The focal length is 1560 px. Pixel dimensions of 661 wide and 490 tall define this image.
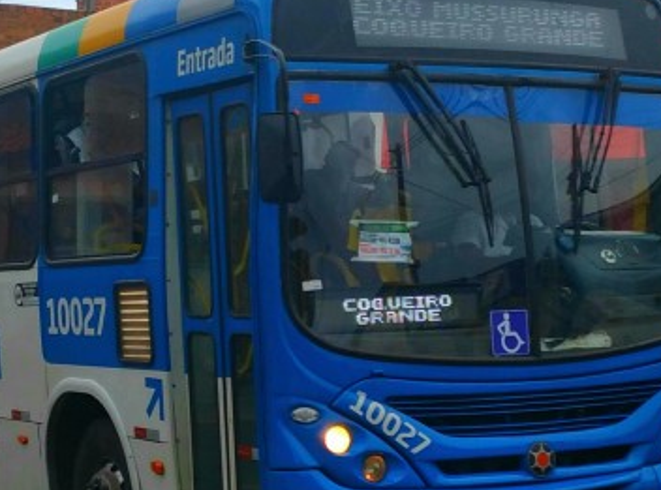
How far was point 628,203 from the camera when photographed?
725 centimetres

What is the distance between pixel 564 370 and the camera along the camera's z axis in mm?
6797

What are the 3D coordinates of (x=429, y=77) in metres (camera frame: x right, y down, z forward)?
(0.43, -0.73, 6.86)

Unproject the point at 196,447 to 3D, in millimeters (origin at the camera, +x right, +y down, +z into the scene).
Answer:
(-625, 944, 7229)

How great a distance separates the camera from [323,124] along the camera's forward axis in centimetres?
664

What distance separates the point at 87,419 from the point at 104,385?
513mm

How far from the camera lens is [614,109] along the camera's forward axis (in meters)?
7.31

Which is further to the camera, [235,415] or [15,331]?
[15,331]

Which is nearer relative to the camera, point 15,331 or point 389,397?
point 389,397

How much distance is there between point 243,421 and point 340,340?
66 centimetres

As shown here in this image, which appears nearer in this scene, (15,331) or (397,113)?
(397,113)

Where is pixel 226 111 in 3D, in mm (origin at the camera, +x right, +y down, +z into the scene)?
(-468, -599, 7014)

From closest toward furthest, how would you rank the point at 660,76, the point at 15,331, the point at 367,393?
the point at 367,393
the point at 660,76
the point at 15,331

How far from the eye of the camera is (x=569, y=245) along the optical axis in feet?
22.9

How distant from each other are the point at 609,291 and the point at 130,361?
7.80ft

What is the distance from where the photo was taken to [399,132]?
22.1ft

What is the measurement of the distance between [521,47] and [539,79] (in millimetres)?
184

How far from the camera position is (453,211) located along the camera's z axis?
266 inches

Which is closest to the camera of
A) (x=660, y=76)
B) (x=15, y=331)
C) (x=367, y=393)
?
(x=367, y=393)

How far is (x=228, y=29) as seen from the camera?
698cm

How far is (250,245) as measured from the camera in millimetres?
6622

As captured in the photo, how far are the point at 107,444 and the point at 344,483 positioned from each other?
2.13 m

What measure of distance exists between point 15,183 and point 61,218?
660 millimetres
